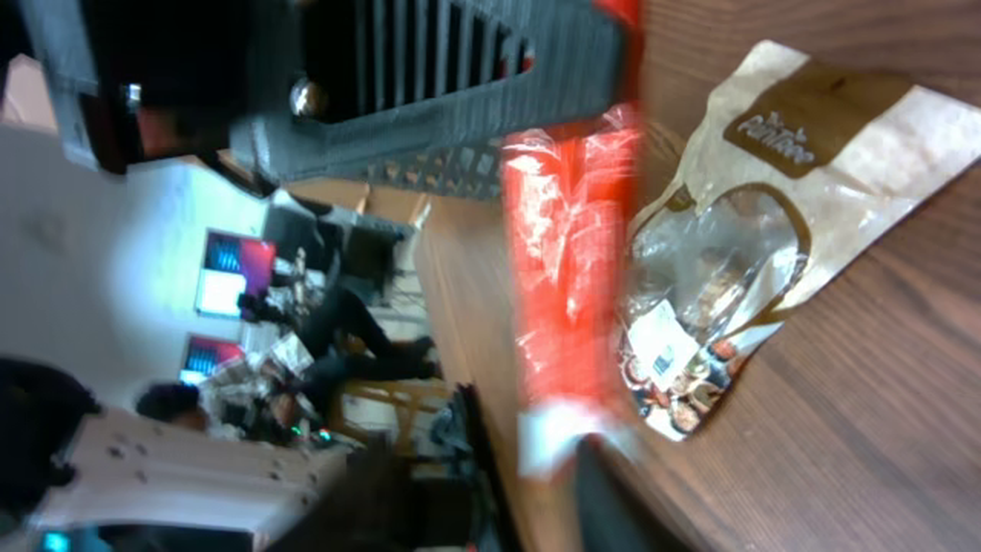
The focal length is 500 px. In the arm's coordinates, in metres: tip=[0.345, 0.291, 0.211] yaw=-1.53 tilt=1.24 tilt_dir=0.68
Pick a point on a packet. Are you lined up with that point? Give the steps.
Packet: at (830, 144)
Spot straight below the gripper: (972, 484)
Gap right in the image ≈ 0.001 m
Gap up in the image ≈ 0.159 m
Image right, in the arm's axes = (cos(yaw), sin(yaw)) = (cos(-1.53), sin(-1.53)) = (0.041, -0.999)
Image up, in the arm's axes = (-sin(yaw), cos(yaw)) = (0.999, 0.041)
Move = gap right × image right + gap up × image up = 0.001 × (0.041, -0.999) + 0.159 × (0.999, 0.041) = (0.159, 0.006) m
Target = tip + move = (0.345, 0.291) + (0.159, 0.006) = (0.504, 0.297) m
Length of the move = √(0.159² + 0.006²) = 0.159 m
Lined up (within 0.02 m)? 0.159 ≥ 0.02, so no
